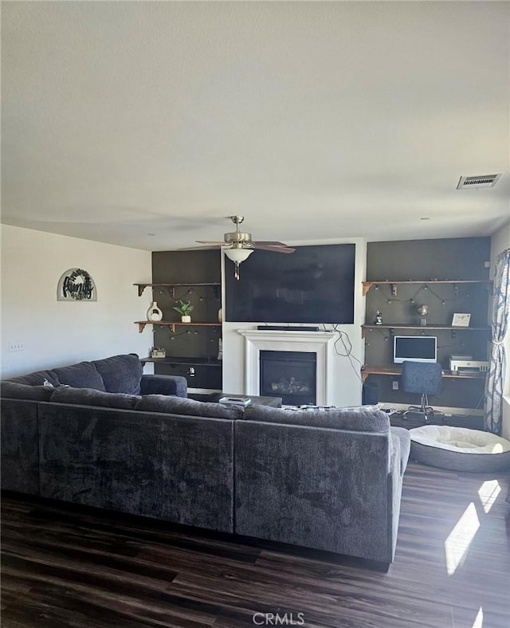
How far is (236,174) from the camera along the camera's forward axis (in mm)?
2836

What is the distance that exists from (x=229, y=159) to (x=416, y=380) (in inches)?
166

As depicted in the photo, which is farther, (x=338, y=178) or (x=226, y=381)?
(x=226, y=381)

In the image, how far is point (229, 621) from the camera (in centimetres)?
211

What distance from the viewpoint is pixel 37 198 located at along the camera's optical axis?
3.43m

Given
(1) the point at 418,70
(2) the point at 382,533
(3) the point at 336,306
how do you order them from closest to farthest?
(1) the point at 418,70
(2) the point at 382,533
(3) the point at 336,306

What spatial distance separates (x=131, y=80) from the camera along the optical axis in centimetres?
161

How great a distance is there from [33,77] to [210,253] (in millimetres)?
5559

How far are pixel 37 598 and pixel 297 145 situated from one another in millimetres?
2887

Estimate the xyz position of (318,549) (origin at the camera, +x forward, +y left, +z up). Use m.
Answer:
(2.63, -0.40, -1.51)

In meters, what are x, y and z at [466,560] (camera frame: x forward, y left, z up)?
(2.59, -1.33, -1.55)

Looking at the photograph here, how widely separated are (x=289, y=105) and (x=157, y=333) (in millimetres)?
6204

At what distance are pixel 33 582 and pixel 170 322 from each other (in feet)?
16.2

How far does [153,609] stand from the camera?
2188mm

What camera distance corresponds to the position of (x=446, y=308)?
609 centimetres

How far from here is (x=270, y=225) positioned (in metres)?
4.88

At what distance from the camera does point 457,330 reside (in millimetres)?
5992

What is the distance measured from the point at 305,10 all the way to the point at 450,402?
6.03 meters

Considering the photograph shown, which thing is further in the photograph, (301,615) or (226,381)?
(226,381)

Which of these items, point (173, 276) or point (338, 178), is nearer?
point (338, 178)

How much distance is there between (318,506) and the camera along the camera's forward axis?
2594 mm

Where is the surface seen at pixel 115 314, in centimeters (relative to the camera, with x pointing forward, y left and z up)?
(646, 218, -1)

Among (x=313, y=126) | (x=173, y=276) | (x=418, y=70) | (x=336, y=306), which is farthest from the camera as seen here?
(x=173, y=276)
